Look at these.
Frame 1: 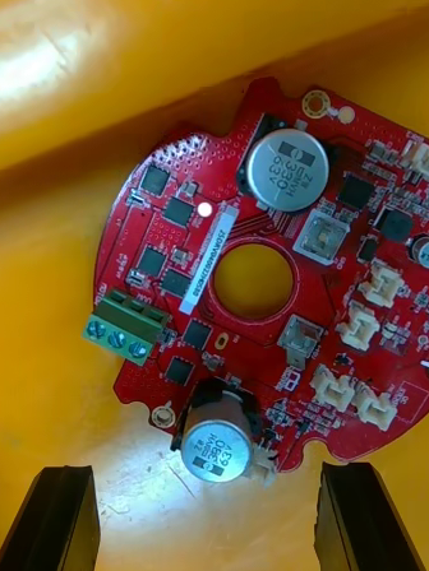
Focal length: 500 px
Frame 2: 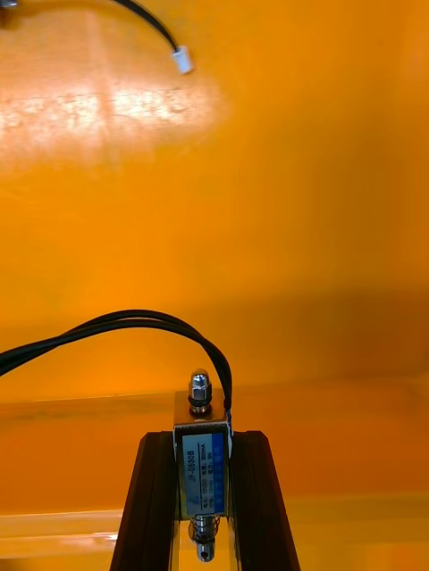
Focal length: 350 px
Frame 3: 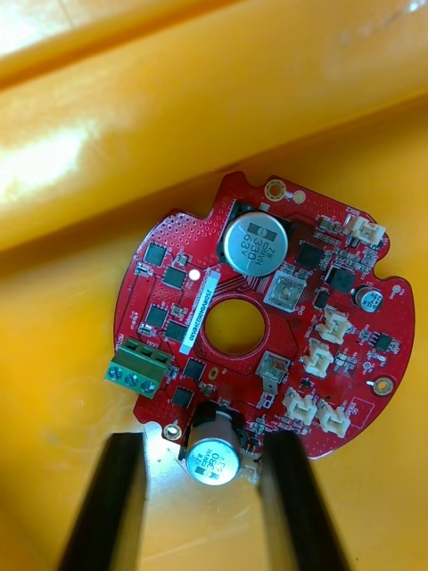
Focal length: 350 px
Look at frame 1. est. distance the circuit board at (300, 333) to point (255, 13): 2.8 in
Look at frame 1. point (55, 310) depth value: 4.9 in
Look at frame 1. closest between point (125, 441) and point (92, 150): point (92, 150)
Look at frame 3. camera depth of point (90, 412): 4.8 in
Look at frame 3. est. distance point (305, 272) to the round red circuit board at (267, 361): 1.1 in
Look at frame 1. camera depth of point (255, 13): 4.1 in
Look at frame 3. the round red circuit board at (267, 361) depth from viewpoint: 4.1 in
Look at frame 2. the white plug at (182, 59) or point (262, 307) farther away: point (262, 307)
